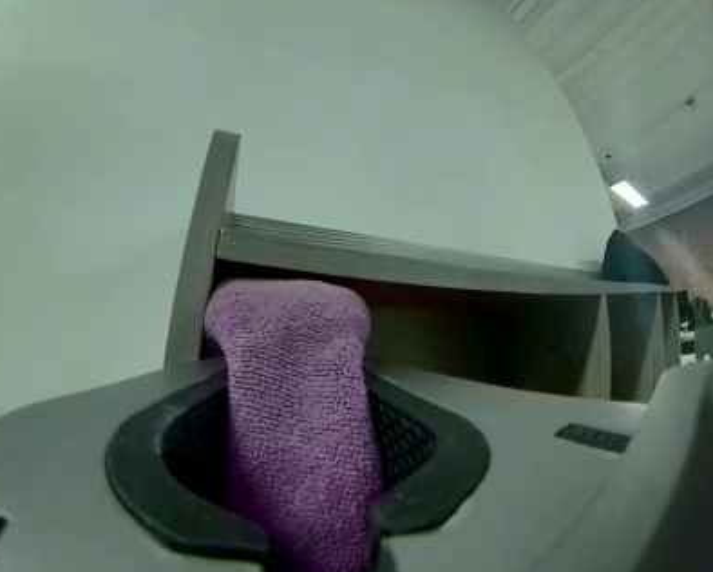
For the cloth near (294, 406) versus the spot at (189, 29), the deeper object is the spot at (189, 29).
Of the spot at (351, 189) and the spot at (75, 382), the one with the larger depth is the spot at (351, 189).
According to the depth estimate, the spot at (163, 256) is 192 mm from the camera.
